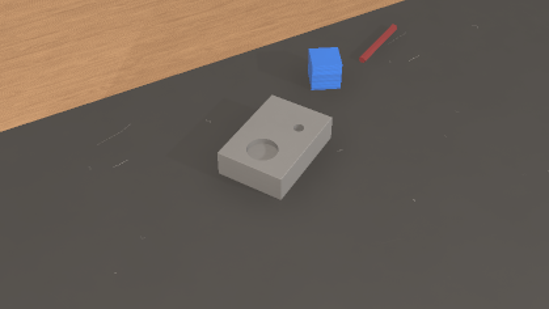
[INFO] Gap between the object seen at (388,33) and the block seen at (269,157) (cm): 12.5
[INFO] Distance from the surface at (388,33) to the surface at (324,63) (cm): 12.0
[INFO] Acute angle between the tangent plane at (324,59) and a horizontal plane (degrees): 2
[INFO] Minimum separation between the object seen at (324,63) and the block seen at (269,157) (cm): 5.5
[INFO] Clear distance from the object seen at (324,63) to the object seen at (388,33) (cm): 3.0
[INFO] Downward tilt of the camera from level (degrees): 44
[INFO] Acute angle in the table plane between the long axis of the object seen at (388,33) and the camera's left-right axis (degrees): 56
